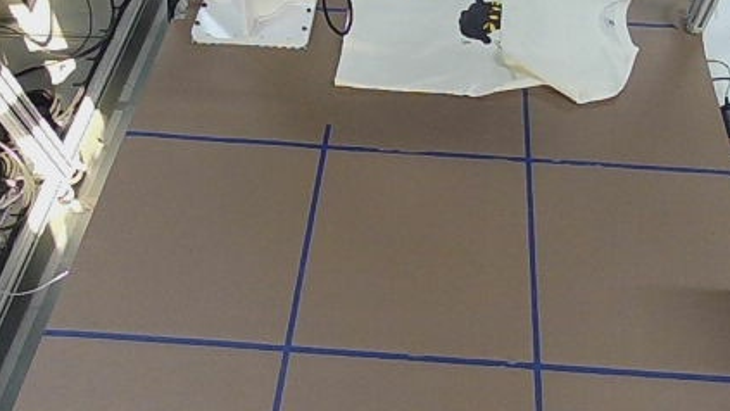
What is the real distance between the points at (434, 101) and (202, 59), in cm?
51.7
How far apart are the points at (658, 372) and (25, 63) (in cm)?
241.3
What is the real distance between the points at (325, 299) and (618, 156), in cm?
62.8
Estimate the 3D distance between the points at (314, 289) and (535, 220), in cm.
41.4
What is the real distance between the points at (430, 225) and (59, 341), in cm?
64.0
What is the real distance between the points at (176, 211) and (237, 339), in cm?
28.3
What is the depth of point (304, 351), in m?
1.021
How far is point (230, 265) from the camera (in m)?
1.108
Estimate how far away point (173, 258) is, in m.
1.116
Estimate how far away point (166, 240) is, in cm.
113.5
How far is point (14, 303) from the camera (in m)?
1.878
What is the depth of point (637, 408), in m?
0.971
